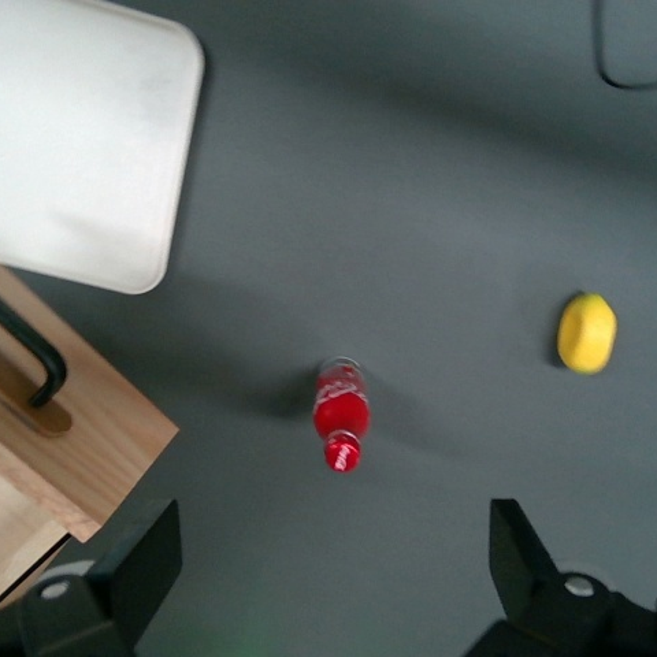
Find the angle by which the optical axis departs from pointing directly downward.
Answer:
14°
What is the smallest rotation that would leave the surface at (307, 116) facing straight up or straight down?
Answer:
0°
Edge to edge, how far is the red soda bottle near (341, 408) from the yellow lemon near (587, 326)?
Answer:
0.214 meters
